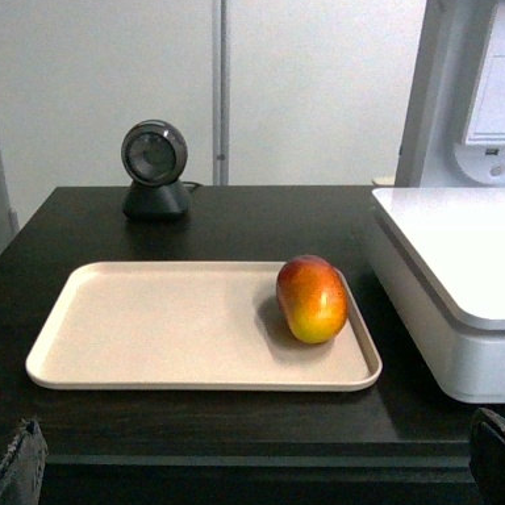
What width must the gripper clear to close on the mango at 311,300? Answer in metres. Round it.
Looks like 0.06 metres.
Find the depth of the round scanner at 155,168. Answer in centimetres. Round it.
Looks like 73 centimetres.
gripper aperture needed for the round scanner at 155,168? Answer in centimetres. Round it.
About 8 centimetres across.
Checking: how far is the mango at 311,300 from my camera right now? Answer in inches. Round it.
The camera is 18 inches from the mango at 311,300.
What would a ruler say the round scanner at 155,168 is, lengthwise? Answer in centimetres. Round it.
My estimate is 13 centimetres.
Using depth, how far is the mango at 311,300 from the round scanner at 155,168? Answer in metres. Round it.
Best guess: 0.37 metres.
